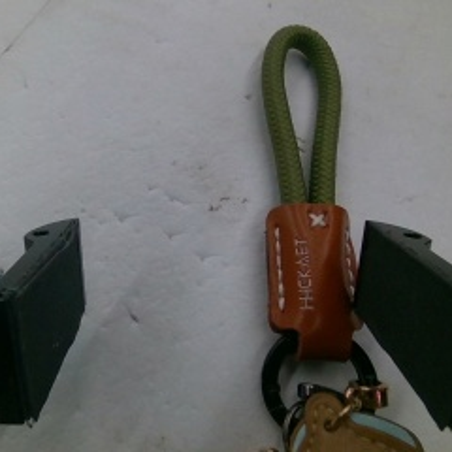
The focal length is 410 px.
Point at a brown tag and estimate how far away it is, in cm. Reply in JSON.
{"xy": [309, 245], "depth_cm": 10.3}
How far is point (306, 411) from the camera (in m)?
0.093
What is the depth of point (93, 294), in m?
0.111
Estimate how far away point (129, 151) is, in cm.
12.6
